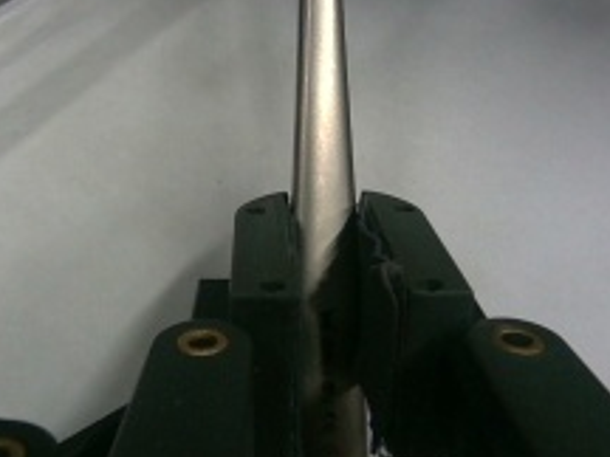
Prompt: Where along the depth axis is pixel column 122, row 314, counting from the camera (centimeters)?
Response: 11.3 cm

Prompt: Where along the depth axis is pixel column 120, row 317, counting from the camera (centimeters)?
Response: 11.2 cm

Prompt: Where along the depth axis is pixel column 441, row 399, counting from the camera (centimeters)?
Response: 7.7 cm

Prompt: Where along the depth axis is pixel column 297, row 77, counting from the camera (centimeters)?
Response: 14.1 cm

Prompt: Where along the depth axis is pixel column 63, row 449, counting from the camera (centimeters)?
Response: 6.1 cm

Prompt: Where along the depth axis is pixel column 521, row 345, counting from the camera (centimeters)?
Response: 7.3 cm

